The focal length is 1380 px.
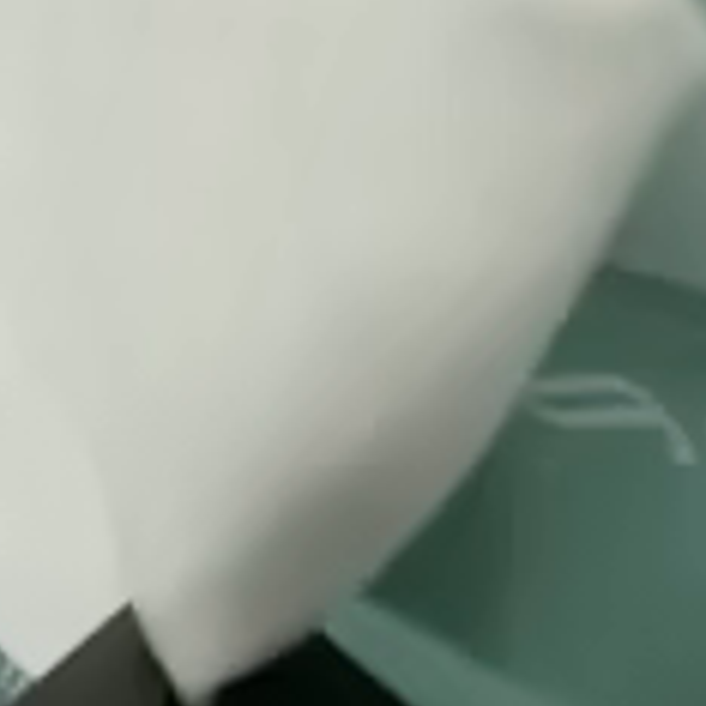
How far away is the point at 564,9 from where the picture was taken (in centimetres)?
17.0

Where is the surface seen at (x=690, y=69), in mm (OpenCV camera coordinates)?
(38, -32, 162)

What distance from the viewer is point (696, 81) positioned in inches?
6.37

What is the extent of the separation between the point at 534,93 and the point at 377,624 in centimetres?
10.2

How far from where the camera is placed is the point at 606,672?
0.672 ft

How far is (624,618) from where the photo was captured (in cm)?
19.9

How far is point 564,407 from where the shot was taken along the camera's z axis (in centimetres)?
19.2

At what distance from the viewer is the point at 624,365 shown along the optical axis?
0.600 ft

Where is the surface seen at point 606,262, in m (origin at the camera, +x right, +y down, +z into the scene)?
(0.032, -0.011, 0.179)

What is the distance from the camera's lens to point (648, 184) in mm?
171

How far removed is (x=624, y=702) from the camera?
0.672ft

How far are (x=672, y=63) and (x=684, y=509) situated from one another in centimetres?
5.8

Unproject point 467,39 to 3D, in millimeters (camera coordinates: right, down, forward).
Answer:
(14, -40, 180)

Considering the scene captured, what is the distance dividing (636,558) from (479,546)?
28 millimetres

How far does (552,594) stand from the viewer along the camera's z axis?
0.21 metres

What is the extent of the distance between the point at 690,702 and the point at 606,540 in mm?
25
